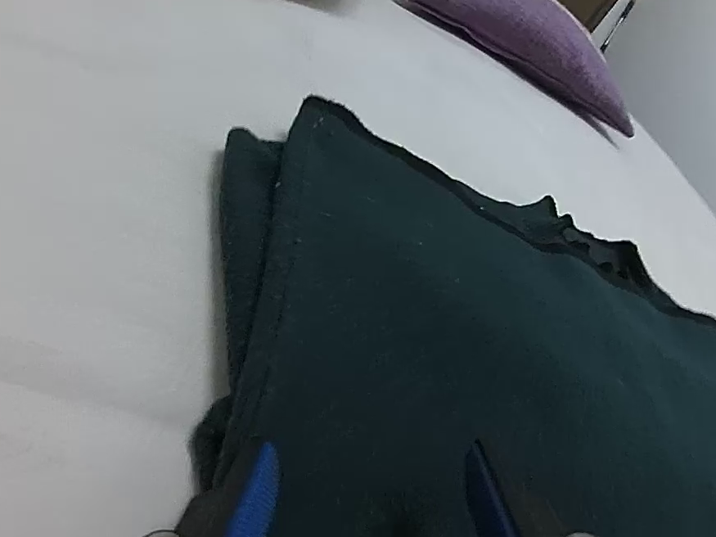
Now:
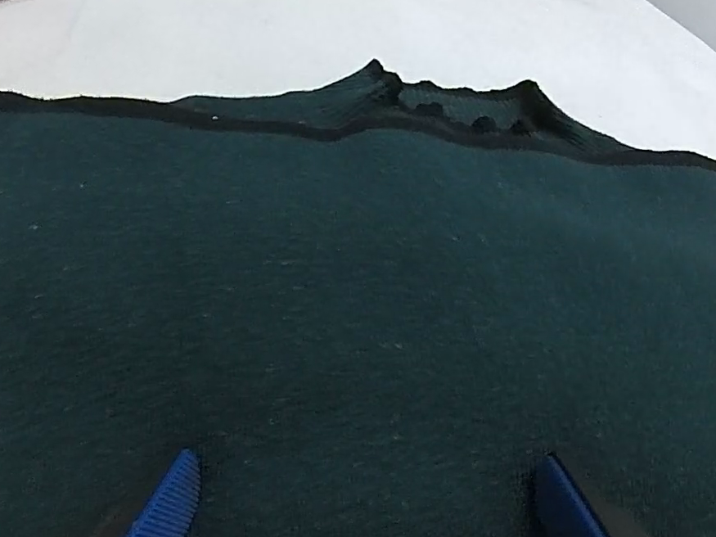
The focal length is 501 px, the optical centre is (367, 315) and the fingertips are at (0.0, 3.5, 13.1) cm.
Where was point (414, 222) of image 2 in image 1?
[585, 324]
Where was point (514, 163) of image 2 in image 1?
[627, 299]
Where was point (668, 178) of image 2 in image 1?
[697, 331]
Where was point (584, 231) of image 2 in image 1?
[665, 351]
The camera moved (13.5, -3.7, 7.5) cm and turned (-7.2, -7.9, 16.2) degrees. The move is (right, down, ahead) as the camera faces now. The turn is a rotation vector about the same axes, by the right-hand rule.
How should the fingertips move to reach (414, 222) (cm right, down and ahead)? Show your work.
In image 1: (585, 324)
Lens distortion: too large to triangulate
Estimated depth ≈ 15.3 cm
Right of the camera = (x − centre x) × depth ÷ focal length = (414 − 367) × 15.3 ÷ 501 = 1.4 cm
Down from the camera = (y − centre y) × depth ÷ focal length = (222 − 315) × 15.3 ÷ 501 = -2.8 cm
Offset = (right, down, depth) − fingertips = (1.4, -2.8, 15.3) − (0.0, 3.5, 13.1) = (1.4, -6.3, 2.2) cm
Between the fingers? no
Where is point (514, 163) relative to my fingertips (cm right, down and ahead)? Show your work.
In image 1: (627, 299)
Lens distortion: too large to triangulate
Estimated depth ≈ 19.2 cm
Right of the camera ≈ 6.0 cm
Down from the camera ≈ -6.2 cm
Offset = (right, down, depth) − fingertips = (6.0, -6.2, 19.2) − (0.0, 3.5, 13.1) = (6.0, -9.7, 6.1) cm
Between the fingers? no
